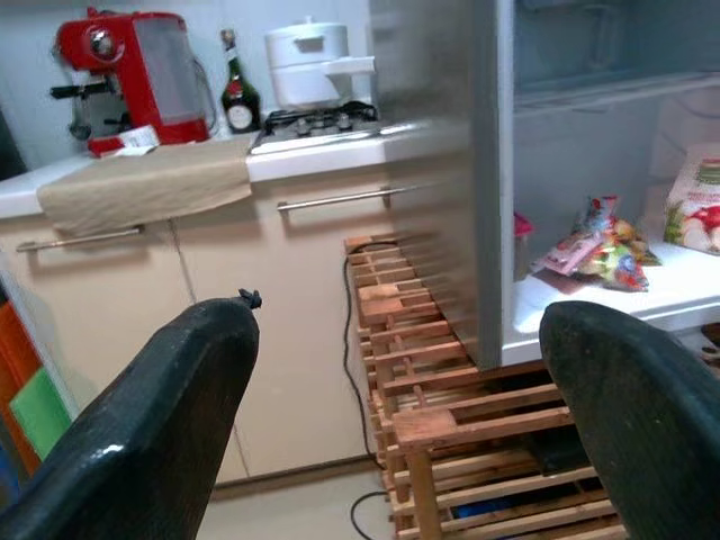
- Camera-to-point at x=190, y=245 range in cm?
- 80 cm
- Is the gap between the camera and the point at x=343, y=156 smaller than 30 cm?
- no
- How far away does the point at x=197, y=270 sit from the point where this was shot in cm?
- 82 cm
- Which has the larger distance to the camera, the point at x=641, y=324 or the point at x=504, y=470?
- the point at x=504, y=470
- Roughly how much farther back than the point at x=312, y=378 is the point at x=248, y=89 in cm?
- 17 cm
